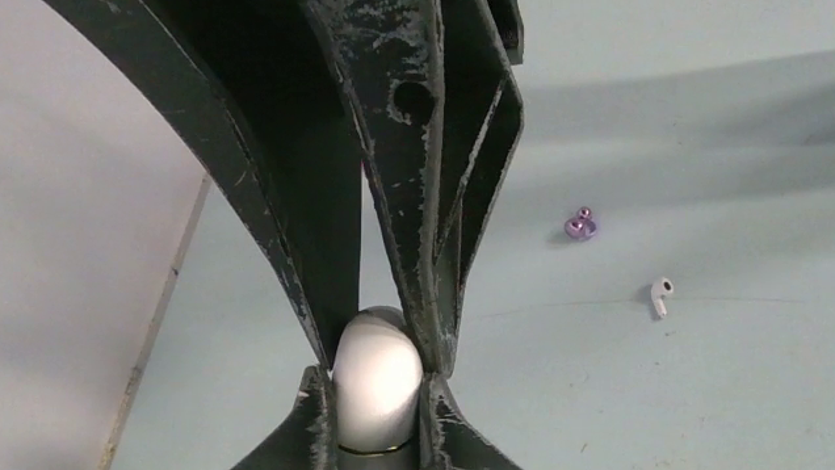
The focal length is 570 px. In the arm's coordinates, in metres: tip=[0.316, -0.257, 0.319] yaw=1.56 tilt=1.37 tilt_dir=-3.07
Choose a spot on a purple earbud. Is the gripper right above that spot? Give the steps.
Purple earbud: at (578, 225)
Going straight down, the gripper lands at: (389, 386)
Error right in the image ≈ 0.050 m
Error up in the image ≈ 0.242 m
Image right, in the arm's axes = (cos(yaw), sin(yaw)) = (cos(1.56), sin(1.56)) = (0.011, 1.000)
Image up, in the arm's axes = (-sin(yaw), cos(yaw)) = (-1.000, 0.011)
Move = error right × image right + error up × image up = 0.050 × (0.011, 1.000) + 0.242 × (-1.000, 0.011) = (-0.241, 0.053) m
Goal = tip + move = (0.316, -0.257) + (-0.241, 0.053) = (0.075, -0.204) m
Length of the move = √((-0.241)² + 0.053²) = 0.247 m
Lined up (within 0.02 m)? 0.247 ≥ 0.02, so no
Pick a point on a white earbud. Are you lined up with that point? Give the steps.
White earbud: at (659, 288)
Going straight down, the gripper lands at: (389, 386)
Error right in the image ≈ 0.101 m
Error up in the image ≈ 0.170 m
Image right, in the arm's axes = (cos(yaw), sin(yaw)) = (cos(1.56), sin(1.56)) = (0.011, 1.000)
Image up, in the arm's axes = (-sin(yaw), cos(yaw)) = (-1.000, 0.011)
Move = error right × image right + error up × image up = 0.101 × (0.011, 1.000) + 0.170 × (-1.000, 0.011) = (-0.169, 0.103) m
Goal = tip + move = (0.316, -0.257) + (-0.169, 0.103) = (0.147, -0.154) m
Length of the move = √((-0.169)² + 0.103²) = 0.198 m
Lined up (within 0.02 m)? 0.198 ≥ 0.02, so no
